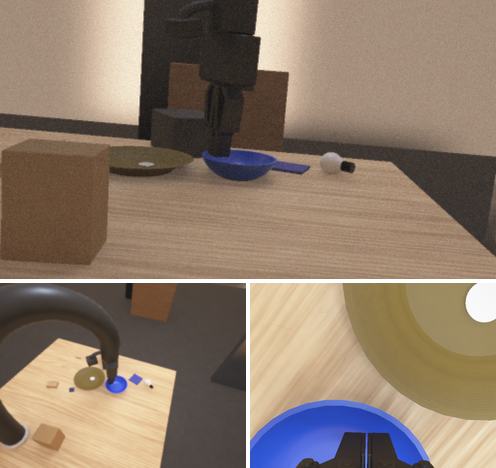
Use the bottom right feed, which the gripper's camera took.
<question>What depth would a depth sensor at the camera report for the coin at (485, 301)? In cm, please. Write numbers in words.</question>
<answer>Eighteen centimetres.</answer>
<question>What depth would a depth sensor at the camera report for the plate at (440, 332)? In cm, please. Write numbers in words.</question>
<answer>Eighteen centimetres.</answer>
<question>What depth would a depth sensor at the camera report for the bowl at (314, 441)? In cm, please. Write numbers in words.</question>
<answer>Nineteen centimetres.</answer>
